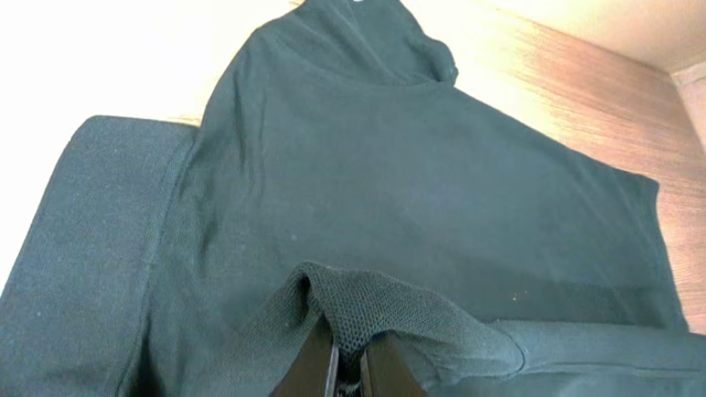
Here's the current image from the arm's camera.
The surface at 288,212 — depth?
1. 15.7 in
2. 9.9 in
2. 9.9 in
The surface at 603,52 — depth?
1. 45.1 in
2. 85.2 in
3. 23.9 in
3. 23.9 in
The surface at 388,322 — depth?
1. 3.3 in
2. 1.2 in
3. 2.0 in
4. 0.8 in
1. 3.3 in
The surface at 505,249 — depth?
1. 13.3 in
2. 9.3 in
1. 13.3 in
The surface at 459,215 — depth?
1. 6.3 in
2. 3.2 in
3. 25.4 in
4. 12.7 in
4. 12.7 in
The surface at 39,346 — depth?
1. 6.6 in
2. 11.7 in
1. 6.6 in
